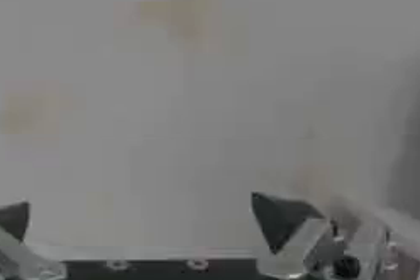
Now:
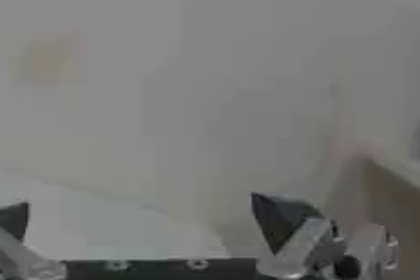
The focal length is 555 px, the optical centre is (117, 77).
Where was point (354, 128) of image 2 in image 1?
[329, 178]
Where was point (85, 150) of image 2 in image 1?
[64, 205]
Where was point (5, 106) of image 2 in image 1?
out of view
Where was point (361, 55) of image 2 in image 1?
[333, 106]
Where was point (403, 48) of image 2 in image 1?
[374, 99]
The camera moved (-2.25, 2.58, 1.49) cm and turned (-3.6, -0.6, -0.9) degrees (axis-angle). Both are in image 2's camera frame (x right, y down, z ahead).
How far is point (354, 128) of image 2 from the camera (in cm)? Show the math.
Match in image 1: (329, 178)
Lens distortion: small
Without the rotation = (329, 178) rotated by (3.6, 0.6, 0.9) degrees = (332, 146)
Disparity in x = 332 - 354 = -22 px
Pixels from centre = 332 - 117 = 215 px
Depth = (focal length * move right - pixels from centre * move ahead) / disparity = (555 * (-2.25) - 215 * 1.49) / (-22) = (-1248.75 - 320.35) / (-22) = -1569.1 / (-22) = 71.3 cm
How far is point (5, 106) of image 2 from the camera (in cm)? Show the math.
Match in image 1: out of view, so can't triangulate
Depth by eye ≈ 67.0 cm
